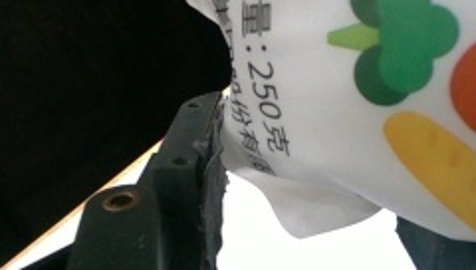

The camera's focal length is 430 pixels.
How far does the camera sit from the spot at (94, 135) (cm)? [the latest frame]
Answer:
about 114.7 cm
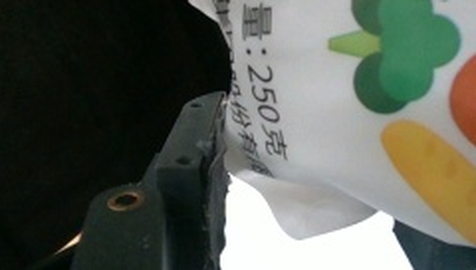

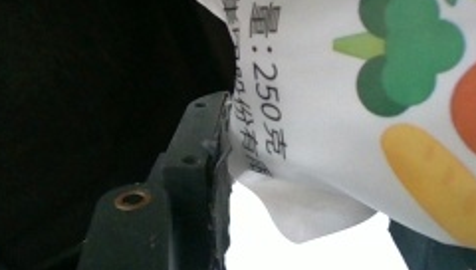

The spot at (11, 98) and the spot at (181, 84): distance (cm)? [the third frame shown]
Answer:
about 47.0 cm
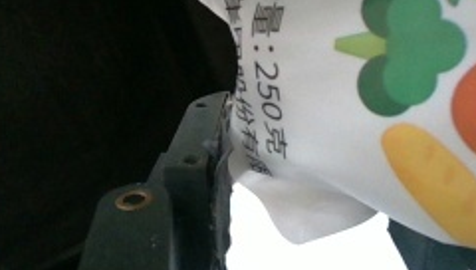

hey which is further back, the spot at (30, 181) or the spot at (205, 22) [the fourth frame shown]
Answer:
the spot at (205, 22)
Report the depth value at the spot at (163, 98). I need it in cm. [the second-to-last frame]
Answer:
about 127.8 cm
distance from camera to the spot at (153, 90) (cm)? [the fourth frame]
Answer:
about 126.8 cm
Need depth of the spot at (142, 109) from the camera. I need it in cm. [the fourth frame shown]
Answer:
about 124.2 cm
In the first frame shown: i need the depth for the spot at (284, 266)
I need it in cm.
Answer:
about 24.7 cm
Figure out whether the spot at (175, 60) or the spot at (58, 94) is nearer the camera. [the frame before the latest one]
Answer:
the spot at (58, 94)
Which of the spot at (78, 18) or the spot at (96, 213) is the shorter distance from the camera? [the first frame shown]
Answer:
the spot at (96, 213)
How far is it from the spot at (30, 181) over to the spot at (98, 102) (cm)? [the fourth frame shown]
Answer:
about 24.9 cm
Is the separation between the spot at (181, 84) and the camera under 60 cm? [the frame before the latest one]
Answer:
nope
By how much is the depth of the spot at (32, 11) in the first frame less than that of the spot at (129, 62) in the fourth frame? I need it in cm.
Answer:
20.6 cm
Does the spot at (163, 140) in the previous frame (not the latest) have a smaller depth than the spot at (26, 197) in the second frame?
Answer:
nope
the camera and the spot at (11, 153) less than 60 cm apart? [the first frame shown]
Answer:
nope
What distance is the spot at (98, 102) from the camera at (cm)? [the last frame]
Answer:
about 115.6 cm
